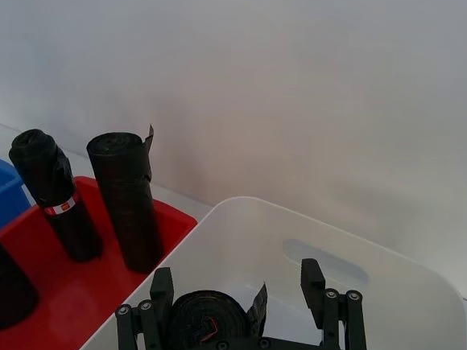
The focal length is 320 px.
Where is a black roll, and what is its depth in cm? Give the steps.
Location: (40, 162)
Edges: (40, 206), (75, 185)
Apparent span = √((75 - 40)² + (206 - 185)²) = 41 px
Actual span ≈ 3.9 cm
Distance from the camera = focal length · actual span / apparent span = 320 · 3.9 / 41 = 30.4 cm
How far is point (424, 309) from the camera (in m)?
0.240
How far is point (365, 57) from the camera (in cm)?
24.4
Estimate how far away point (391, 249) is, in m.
0.344
